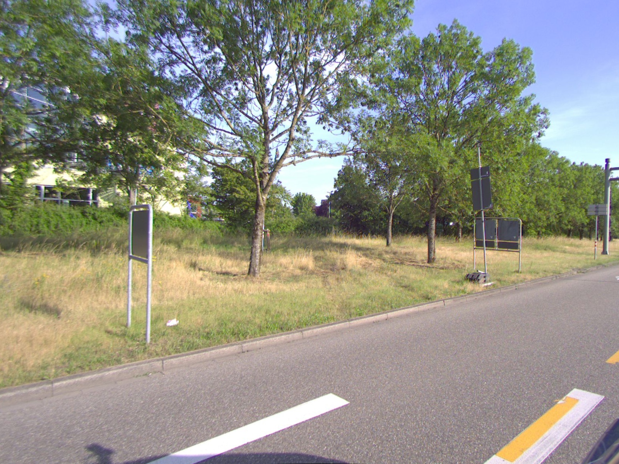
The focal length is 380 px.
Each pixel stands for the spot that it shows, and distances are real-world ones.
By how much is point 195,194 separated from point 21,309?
23507mm

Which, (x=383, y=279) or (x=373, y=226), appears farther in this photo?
(x=373, y=226)

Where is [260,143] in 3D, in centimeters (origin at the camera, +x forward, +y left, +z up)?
(1074, 135, 238)

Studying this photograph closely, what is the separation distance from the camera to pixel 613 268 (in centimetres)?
1737

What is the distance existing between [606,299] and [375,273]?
6.38 m

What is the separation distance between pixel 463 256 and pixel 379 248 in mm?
4681

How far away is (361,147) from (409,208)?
21.8 m

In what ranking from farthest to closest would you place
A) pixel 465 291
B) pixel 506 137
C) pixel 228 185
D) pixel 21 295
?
pixel 228 185 → pixel 506 137 → pixel 465 291 → pixel 21 295

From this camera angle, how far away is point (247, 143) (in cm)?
985

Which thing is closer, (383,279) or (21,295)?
(21,295)

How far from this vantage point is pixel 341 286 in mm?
10109

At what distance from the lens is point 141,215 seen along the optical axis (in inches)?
1068

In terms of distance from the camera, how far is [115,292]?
8.24 m

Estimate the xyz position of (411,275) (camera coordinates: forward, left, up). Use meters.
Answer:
(12.16, -3.24, -1.34)

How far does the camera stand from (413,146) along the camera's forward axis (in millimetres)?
10578

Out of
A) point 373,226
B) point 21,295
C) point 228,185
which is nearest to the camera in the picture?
point 21,295

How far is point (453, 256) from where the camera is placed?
1913 centimetres

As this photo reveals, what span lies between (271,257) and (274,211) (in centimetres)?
2003

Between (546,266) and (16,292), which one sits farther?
(546,266)

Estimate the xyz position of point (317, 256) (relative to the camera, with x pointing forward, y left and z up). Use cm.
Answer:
(1686, -35, -104)

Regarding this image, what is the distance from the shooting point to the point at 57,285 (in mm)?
8117

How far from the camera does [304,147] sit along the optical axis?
10928 mm

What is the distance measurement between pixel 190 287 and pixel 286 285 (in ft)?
7.61
